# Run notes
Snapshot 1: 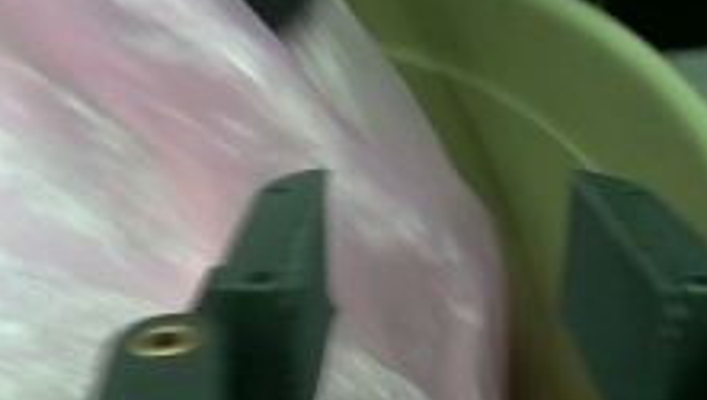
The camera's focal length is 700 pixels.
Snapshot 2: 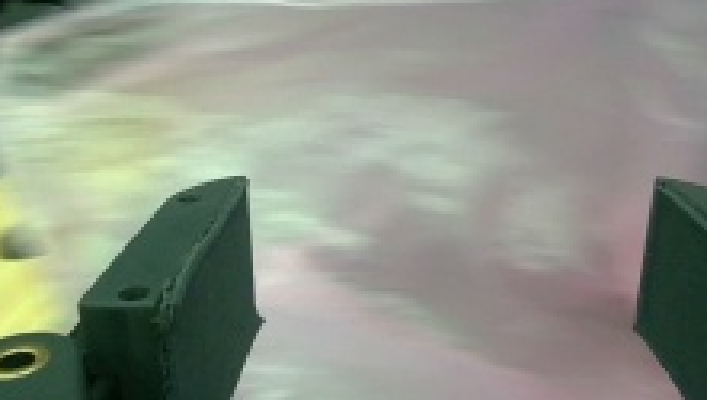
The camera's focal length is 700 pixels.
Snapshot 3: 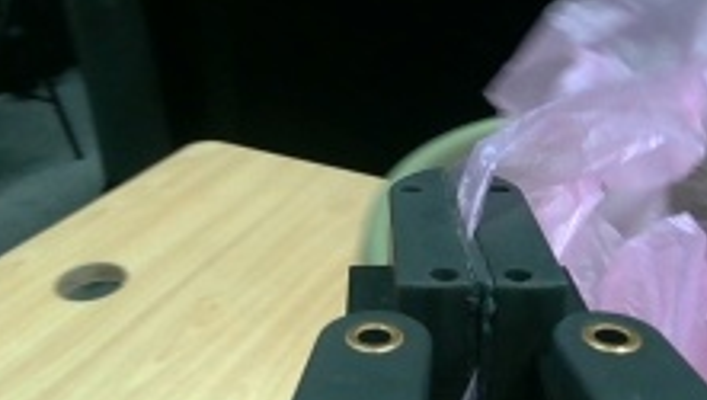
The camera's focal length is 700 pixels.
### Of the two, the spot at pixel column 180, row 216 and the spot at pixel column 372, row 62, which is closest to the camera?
spot at pixel column 180, row 216

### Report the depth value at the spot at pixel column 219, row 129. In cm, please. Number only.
167.1

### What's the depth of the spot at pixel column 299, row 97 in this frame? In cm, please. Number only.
148.5

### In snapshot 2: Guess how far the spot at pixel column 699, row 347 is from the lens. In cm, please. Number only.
9.1

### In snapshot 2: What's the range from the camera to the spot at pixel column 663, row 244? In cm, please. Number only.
9.9

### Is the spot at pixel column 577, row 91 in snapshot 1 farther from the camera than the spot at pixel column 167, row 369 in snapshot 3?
No

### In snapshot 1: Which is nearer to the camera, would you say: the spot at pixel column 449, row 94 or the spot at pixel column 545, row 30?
spot at pixel column 545, row 30

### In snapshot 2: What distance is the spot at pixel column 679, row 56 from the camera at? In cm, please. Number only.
16.3

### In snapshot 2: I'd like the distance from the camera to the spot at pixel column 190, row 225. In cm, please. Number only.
9.2

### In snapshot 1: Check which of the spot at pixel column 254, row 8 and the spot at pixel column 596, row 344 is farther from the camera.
spot at pixel column 254, row 8

